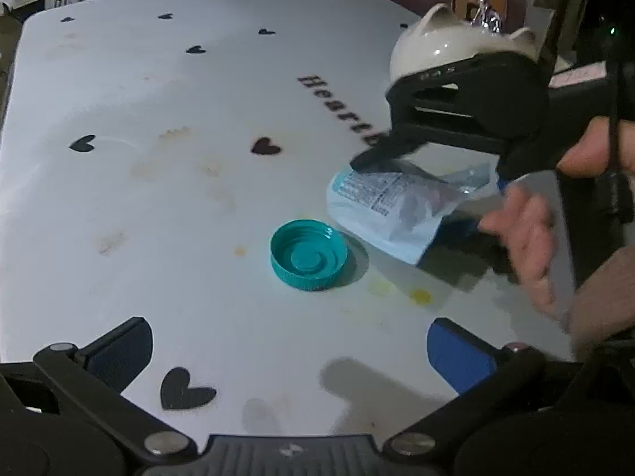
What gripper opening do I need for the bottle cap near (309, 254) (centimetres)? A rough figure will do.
Best guess: 5 cm.

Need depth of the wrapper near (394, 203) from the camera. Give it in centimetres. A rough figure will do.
Approximately 24 cm.

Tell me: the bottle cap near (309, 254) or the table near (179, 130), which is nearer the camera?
Looks like the bottle cap.

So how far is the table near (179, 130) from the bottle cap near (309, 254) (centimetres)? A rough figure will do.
Just about 18 cm.

